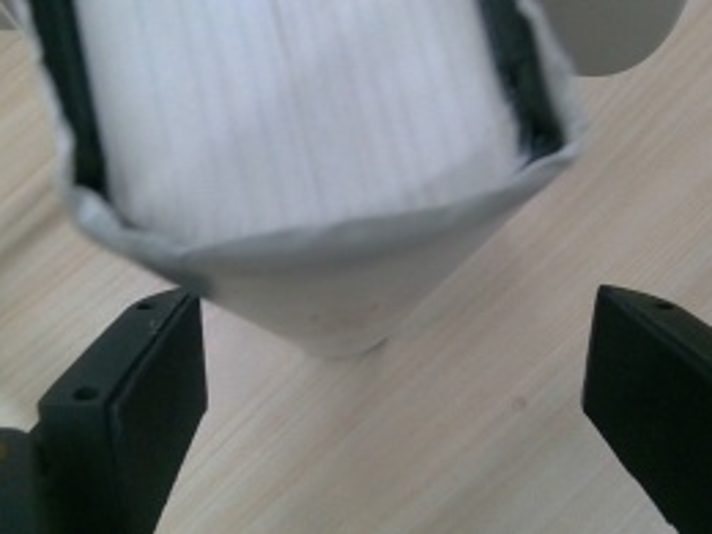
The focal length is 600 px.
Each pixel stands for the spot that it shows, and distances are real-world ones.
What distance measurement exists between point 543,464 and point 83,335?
201mm

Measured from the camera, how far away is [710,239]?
0.265 metres

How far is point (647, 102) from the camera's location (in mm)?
276

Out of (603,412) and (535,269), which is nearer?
(603,412)

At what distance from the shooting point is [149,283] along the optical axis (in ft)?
0.833

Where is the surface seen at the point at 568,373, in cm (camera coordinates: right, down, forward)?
(9.0, 4.5, 25.3)

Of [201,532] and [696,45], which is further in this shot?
[696,45]

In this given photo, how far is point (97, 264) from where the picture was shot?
25.4 cm

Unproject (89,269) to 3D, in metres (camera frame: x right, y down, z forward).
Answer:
(-0.116, 0.001, 0.254)

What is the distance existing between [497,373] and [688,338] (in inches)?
6.86

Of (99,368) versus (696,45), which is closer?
(99,368)

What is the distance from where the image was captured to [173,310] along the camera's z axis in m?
0.092

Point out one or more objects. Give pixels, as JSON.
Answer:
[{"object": "book", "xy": [305, 124]}]

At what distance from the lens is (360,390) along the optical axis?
24.9cm

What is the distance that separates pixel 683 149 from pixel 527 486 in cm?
16.5

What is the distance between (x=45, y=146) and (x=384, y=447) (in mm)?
199

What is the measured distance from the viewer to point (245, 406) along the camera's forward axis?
246mm

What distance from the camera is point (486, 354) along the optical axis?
25.3 cm
